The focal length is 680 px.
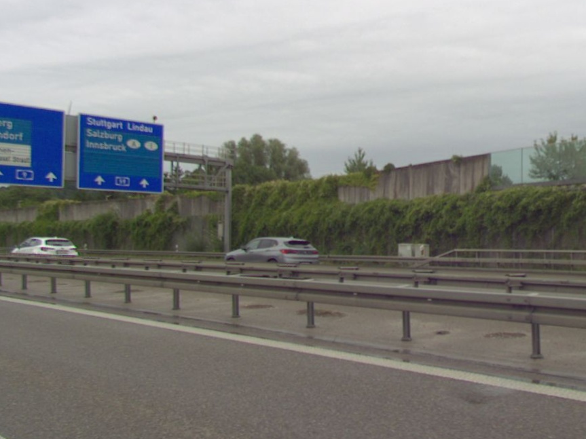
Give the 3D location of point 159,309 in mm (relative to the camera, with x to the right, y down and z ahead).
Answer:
(-2517, 1697, 13951)

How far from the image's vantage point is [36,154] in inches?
2121

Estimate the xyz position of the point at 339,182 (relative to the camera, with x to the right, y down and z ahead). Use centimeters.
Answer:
(358, -264, 5066)

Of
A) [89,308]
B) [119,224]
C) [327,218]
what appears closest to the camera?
[89,308]

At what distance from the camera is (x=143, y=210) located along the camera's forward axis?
7929 cm

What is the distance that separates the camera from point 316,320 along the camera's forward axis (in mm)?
11168

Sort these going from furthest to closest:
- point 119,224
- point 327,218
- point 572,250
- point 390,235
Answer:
point 119,224, point 327,218, point 390,235, point 572,250

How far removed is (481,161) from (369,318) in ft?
87.9

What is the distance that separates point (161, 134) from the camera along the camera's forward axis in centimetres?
5971

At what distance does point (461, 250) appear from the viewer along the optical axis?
36.1 meters

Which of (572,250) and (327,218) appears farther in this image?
(327,218)

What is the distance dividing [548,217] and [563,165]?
11.4 m

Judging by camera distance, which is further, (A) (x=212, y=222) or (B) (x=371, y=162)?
(A) (x=212, y=222)

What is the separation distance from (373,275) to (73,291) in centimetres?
958

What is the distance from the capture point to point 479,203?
34.7 meters

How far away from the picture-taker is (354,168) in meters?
55.1

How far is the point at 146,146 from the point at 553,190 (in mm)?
37390

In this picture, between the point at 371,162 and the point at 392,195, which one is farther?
the point at 371,162

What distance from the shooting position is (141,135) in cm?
5872

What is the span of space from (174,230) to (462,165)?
41890mm

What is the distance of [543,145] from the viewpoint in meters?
43.1

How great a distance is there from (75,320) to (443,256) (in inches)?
1113

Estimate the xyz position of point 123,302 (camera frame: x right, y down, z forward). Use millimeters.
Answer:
(-3416, 1696, 15033)
